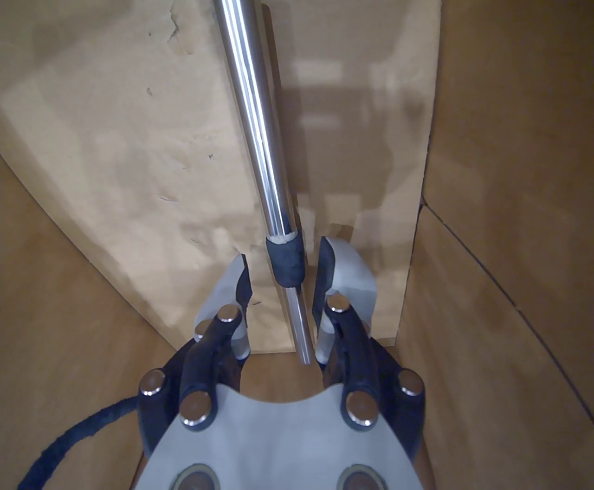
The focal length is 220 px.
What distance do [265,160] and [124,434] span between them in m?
0.228

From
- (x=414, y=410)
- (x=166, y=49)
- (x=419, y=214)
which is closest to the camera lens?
(x=414, y=410)

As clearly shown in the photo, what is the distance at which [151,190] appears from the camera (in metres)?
0.118

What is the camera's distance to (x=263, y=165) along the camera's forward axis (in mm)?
96

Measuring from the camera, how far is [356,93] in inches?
3.43

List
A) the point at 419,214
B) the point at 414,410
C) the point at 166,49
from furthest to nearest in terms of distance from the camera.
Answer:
the point at 419,214 → the point at 166,49 → the point at 414,410

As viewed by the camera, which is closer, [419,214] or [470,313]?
[470,313]

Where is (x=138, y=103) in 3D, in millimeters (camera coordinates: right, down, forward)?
(-66, -61, 92)

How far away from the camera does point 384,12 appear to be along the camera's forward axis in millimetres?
71

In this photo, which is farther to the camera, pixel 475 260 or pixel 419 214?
pixel 419 214

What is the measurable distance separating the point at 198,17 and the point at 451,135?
0.105 metres

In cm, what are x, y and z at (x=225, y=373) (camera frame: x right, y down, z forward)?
(-2.1, 4.2, 7.2)

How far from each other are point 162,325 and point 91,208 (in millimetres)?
117

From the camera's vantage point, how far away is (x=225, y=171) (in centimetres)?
11.0

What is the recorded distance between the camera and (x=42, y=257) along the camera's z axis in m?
0.130

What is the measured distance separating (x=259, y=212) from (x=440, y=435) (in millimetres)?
170

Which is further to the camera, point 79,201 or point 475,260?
point 79,201

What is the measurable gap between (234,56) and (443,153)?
0.090m

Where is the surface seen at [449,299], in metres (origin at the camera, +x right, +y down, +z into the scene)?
(0.076, 0.027, 0.105)

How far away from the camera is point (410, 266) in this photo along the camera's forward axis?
14.3 centimetres

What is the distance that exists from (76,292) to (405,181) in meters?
0.217

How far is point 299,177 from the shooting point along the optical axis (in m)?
0.111

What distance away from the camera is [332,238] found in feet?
0.416
